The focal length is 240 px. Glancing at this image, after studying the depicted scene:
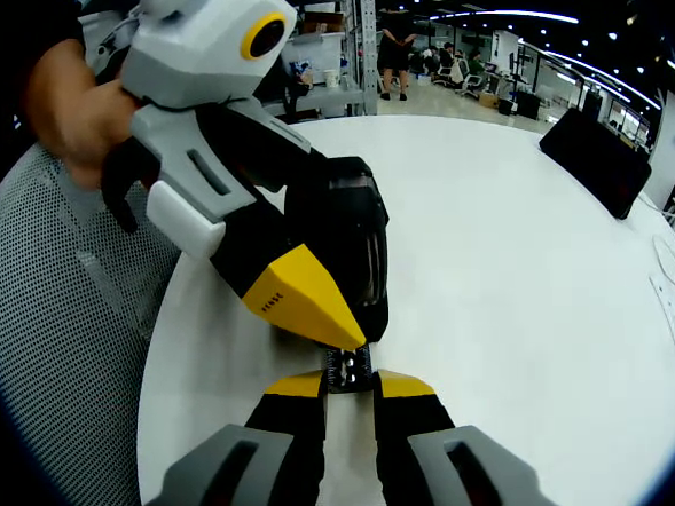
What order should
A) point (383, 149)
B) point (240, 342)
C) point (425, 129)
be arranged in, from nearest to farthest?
point (240, 342) < point (383, 149) < point (425, 129)

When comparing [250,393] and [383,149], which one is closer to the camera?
[250,393]

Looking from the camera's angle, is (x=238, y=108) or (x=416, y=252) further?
(x=416, y=252)

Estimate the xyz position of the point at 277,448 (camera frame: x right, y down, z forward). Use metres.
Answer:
(-0.016, 0.051, 0.047)

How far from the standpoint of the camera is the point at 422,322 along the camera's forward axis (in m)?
0.14

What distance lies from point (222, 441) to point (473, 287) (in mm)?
167

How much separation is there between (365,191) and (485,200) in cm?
18.7

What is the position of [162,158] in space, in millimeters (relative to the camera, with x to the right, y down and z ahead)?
(-62, -34, 65)

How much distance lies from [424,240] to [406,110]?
10.970ft

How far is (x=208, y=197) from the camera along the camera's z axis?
0.07 m

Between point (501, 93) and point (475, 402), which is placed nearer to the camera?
point (475, 402)

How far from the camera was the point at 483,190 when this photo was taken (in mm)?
228

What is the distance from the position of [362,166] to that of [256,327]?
11.6 centimetres

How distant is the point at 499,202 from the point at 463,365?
7.18 inches

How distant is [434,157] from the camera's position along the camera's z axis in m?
0.28

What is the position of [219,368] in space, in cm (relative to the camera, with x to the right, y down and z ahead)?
(-7.5, 7.2, 12.8)

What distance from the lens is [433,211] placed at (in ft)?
0.68

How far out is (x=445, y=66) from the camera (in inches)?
140.11

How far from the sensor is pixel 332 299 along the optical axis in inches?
3.51

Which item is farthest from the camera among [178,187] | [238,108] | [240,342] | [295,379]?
[240,342]

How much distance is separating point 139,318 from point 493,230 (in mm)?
328

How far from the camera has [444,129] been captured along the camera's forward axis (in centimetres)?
35.3

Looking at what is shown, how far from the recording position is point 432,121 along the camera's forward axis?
382 mm
